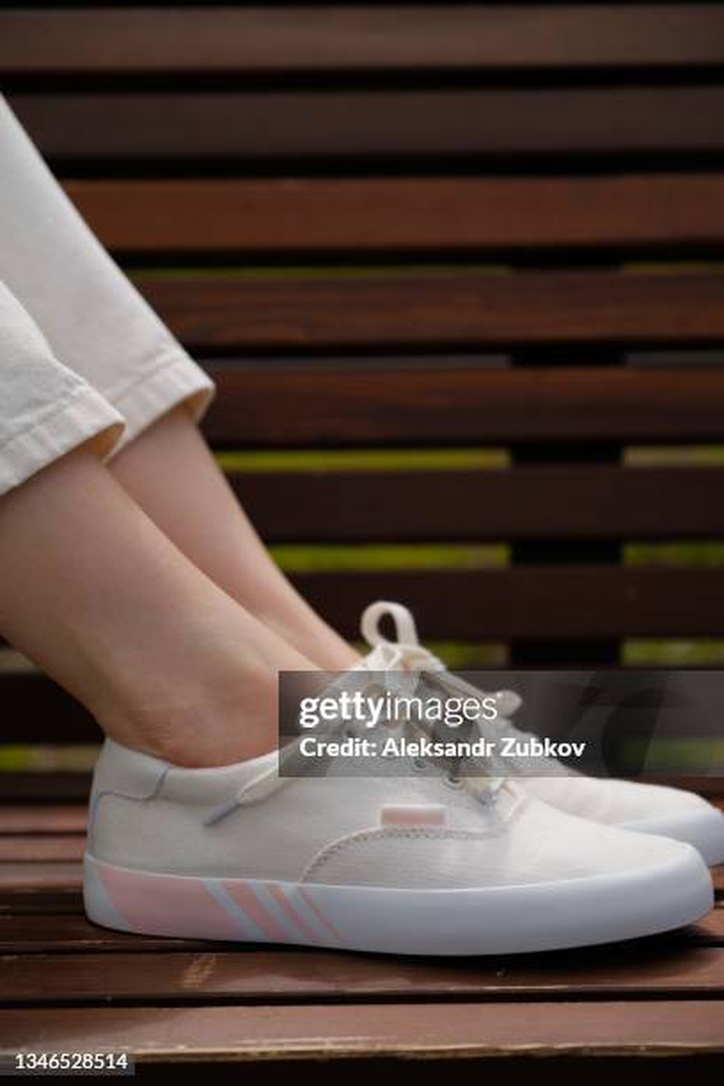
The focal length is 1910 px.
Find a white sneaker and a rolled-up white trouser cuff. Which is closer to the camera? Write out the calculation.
White sneaker: at (368, 863), depth: about 79.8 cm
Rolled-up white trouser cuff: at (162, 394), depth: about 97.9 cm
Depths: 79.8 < 97.9
Answer: white sneaker
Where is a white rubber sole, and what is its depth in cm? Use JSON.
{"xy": [405, 907], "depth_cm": 78.4}
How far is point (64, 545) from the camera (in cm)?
78.7
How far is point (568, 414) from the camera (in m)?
1.25
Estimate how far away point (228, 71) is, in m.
1.25
